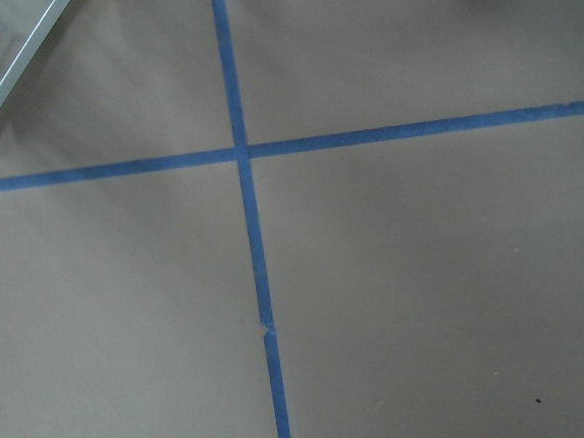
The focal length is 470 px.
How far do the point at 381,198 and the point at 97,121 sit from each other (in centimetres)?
21.4

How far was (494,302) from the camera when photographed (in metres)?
0.353

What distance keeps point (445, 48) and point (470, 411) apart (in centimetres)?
26.9

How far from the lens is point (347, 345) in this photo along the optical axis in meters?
0.359

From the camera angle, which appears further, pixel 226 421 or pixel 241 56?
pixel 226 421

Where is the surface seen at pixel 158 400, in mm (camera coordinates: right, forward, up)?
(-103, 367, -140)

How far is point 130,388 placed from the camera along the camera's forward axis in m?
0.366

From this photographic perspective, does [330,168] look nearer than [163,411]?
Yes

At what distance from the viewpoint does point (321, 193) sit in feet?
1.134

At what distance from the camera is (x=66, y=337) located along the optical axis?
362 millimetres

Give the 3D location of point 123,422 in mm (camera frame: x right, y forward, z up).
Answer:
(-131, 369, -158)

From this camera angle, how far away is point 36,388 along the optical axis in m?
0.368

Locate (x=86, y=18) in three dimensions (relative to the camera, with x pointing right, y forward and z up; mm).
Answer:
(-147, 334, 143)

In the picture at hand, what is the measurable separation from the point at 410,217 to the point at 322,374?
0.135 metres

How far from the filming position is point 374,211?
34.6 cm

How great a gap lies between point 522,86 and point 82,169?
322mm

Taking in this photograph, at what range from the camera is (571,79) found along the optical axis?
13.11 inches

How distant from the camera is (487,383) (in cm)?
36.0

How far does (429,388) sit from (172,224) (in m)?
0.229

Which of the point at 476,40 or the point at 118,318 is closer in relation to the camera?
the point at 476,40

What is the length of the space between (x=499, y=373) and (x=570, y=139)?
0.588ft
